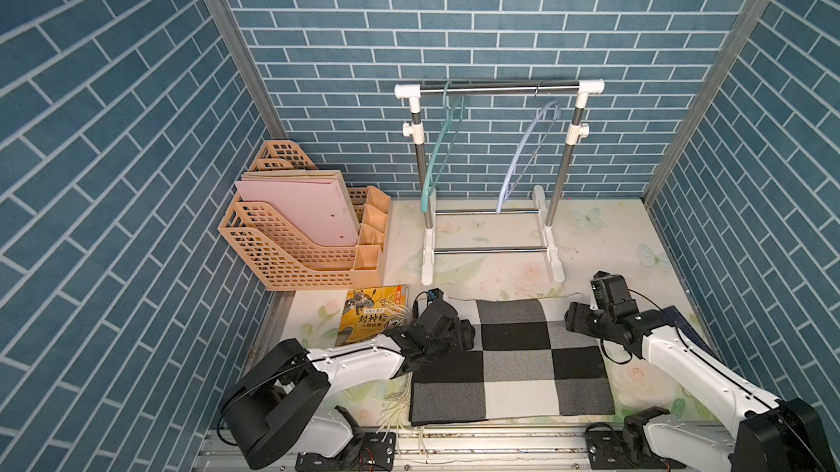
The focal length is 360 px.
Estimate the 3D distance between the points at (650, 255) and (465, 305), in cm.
60.2
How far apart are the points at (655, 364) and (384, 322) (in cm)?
62.7
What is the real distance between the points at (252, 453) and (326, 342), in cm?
50.8
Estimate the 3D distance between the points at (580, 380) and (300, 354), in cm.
63.8
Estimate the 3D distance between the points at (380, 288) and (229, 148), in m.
0.509
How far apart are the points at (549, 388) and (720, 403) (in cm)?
40.3
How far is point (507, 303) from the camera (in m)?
0.969
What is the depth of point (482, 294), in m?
1.002
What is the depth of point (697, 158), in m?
1.015
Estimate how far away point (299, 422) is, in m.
0.442
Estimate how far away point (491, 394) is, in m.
0.814
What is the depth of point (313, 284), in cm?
98.6
